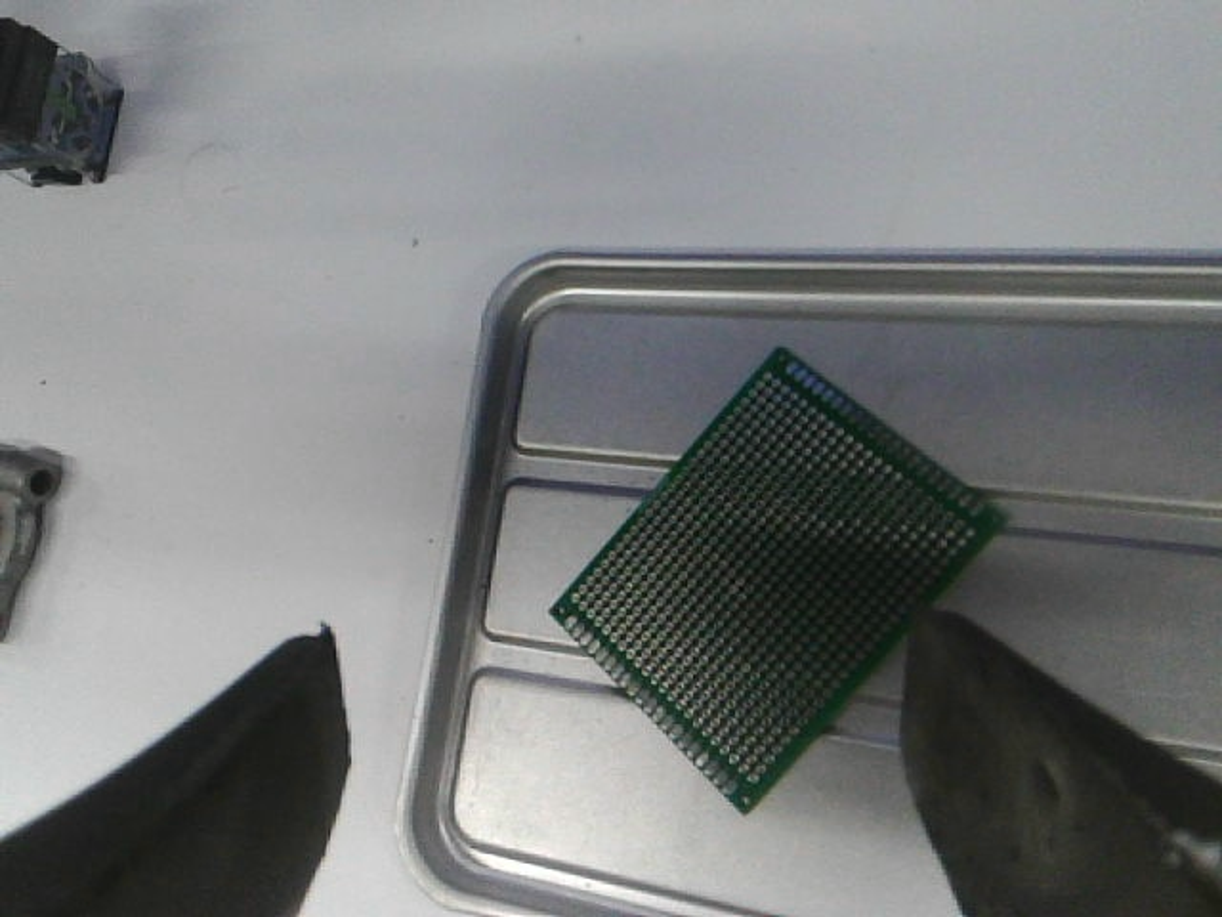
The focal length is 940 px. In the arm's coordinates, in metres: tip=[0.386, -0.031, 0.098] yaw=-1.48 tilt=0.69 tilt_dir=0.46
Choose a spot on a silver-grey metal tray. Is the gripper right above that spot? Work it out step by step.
Silver-grey metal tray: at (1058, 383)
Going straight down, the gripper lands at: (747, 698)
Gap right in the picture ≈ 0.068 m
Gap up in the picture ≈ 0.062 m
Picture right, in the arm's axes = (cos(yaw), sin(yaw)) = (cos(-1.48), sin(-1.48)) = (0.091, -0.996)
Picture up, in the arm's axes = (-sin(yaw), cos(yaw)) = (0.996, 0.091)
Move = gap right × picture right + gap up × picture up = 0.068 × (0.091, -0.996) + 0.062 × (0.996, 0.091) = (0.068, -0.062) m
New position = tip + move = (0.386, -0.031) + (0.068, -0.062) = (0.454, -0.093) m
Distance to move = √(0.068² + (-0.062)²) = 0.092 m
Lined up (within 0.02 m)? 0.092 ≥ 0.02, so no
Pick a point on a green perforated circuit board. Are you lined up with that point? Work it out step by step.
Green perforated circuit board: at (770, 572)
Going straight down, the gripper lands at: (747, 698)
Gap right in the picture ≈ 0.006 m
Gap up in the picture ≈ 0.026 m
Picture right, in the arm's axes = (cos(yaw), sin(yaw)) = (cos(-1.48), sin(-1.48)) = (0.091, -0.996)
Picture up, in the arm's axes = (-sin(yaw), cos(yaw)) = (0.996, 0.091)
Move = gap right × picture right + gap up × picture up = 0.006 × (0.091, -0.996) + 0.026 × (0.996, 0.091) = (0.026, -0.004) m
New position = tip + move = (0.386, -0.031) + (0.026, -0.004) = (0.412, -0.035) m
Distance to move = √(0.026² + (-0.004)²) = 0.026 m
Lined up (within 0.02 m)? 0.026 ≥ 0.02, so no
